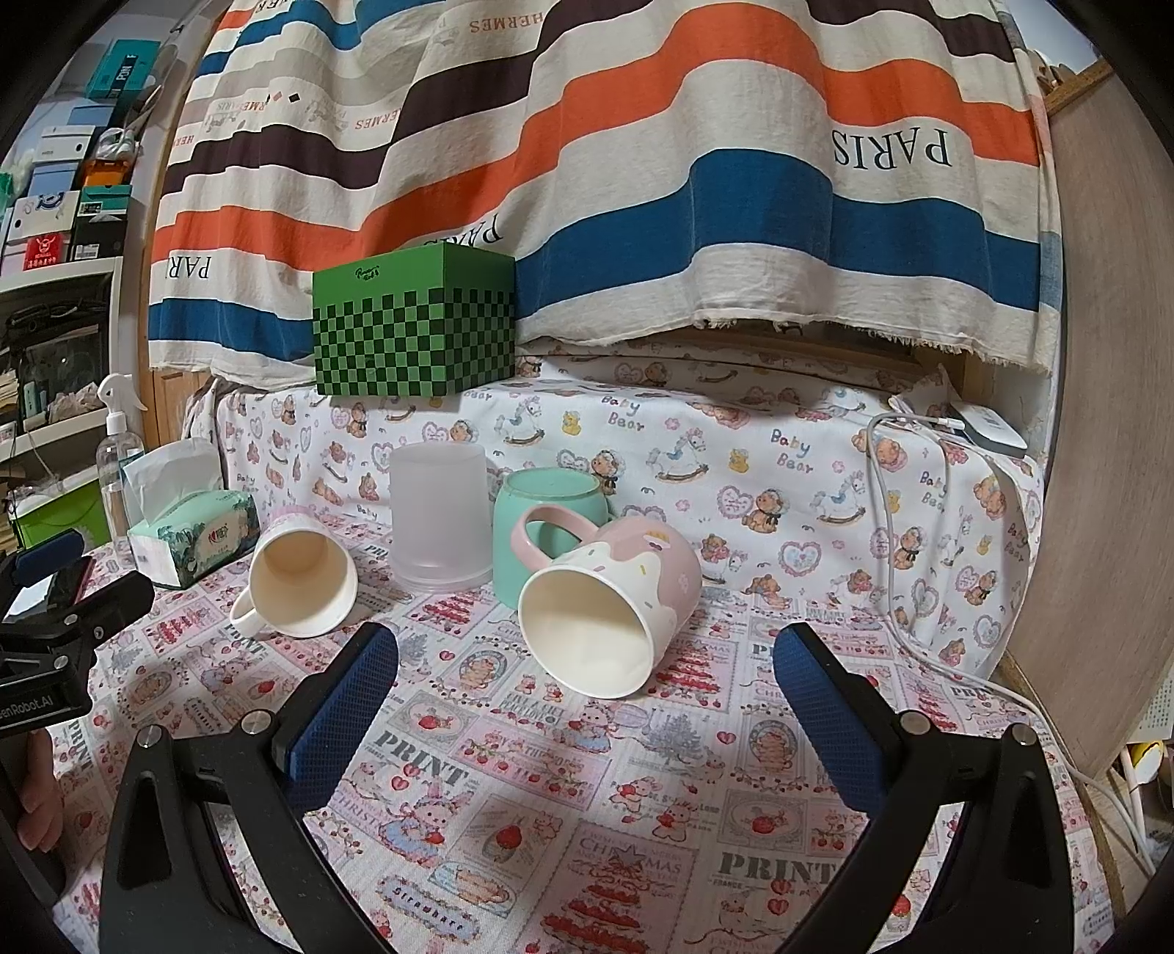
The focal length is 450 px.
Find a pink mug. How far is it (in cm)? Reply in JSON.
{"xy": [601, 610], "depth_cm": 28.2}
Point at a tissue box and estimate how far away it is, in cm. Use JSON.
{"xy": [210, 528], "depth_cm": 32.0}
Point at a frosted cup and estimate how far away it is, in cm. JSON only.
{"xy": [442, 528], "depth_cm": 34.3}
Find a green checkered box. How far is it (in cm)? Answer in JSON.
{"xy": [422, 319], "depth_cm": 34.0}
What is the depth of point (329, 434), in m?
0.43
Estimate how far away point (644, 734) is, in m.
0.21
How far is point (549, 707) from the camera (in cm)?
23.1
